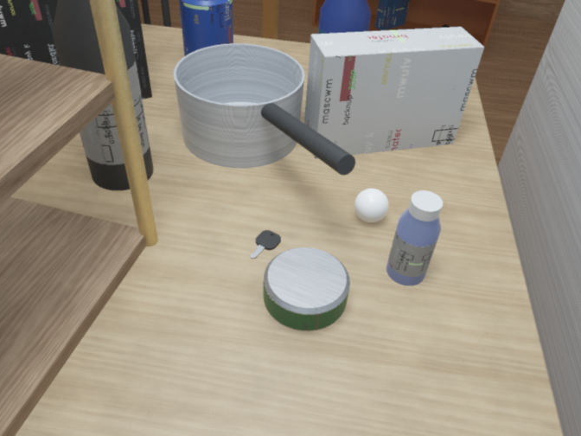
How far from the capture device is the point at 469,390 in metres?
0.455

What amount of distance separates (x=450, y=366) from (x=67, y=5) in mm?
498

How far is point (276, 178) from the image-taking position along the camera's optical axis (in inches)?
26.07

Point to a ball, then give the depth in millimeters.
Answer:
[371,205], 582 millimeters

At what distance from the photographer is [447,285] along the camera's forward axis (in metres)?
0.544

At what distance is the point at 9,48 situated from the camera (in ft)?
2.116

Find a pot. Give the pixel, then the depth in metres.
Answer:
(247,125), 0.628 metres

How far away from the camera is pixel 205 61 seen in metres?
0.725

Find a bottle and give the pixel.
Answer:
[415,239]

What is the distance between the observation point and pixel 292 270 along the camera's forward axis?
502 mm

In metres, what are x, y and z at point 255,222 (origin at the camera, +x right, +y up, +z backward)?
(-0.041, -0.006, -0.600)

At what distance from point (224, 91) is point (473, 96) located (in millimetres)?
412

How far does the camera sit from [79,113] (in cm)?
39.7

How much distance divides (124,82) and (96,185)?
0.237 meters

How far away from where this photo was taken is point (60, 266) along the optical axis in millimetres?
517

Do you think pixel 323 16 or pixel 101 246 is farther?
pixel 323 16

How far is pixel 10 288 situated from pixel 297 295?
275mm

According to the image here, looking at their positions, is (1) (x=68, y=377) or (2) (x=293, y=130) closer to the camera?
(1) (x=68, y=377)

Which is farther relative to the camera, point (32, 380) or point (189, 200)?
point (189, 200)

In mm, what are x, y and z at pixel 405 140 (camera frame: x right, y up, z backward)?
(161, 108, -713)
